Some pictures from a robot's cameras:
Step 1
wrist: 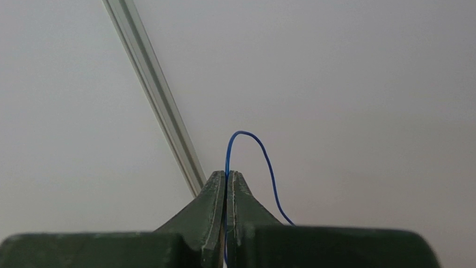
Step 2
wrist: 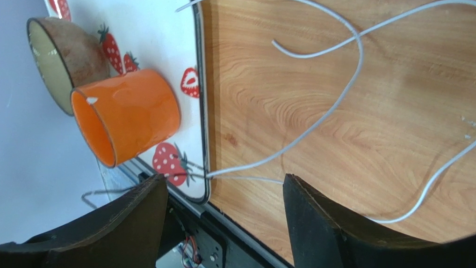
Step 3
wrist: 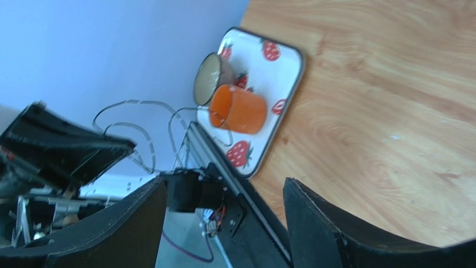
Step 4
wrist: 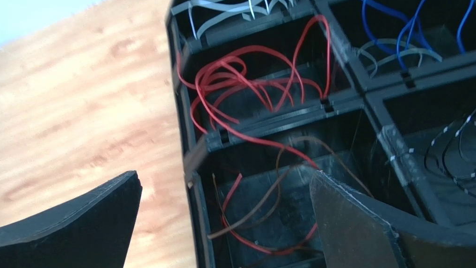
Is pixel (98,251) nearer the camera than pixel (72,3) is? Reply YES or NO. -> YES
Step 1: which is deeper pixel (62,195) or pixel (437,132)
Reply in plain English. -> For pixel (62,195) versus pixel (437,132), the deeper object is pixel (62,195).
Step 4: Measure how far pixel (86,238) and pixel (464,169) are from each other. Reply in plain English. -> Taking depth into account, pixel (86,238) and pixel (464,169) are 31.3 centimetres apart.
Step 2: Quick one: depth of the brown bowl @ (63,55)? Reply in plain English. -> The estimated depth of the brown bowl @ (63,55) from the camera is 34.4 centimetres.
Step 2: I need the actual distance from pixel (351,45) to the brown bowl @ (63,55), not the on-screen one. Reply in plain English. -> The estimated distance from the brown bowl @ (63,55) to pixel (351,45) is 31.7 centimetres.
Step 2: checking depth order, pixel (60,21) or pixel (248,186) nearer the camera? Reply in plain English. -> Weighing pixel (60,21) against pixel (248,186) for camera distance, the nearer is pixel (248,186).
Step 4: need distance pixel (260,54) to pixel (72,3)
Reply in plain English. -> The vector from pixel (260,54) to pixel (72,3) has a length of 41.1 centimetres.
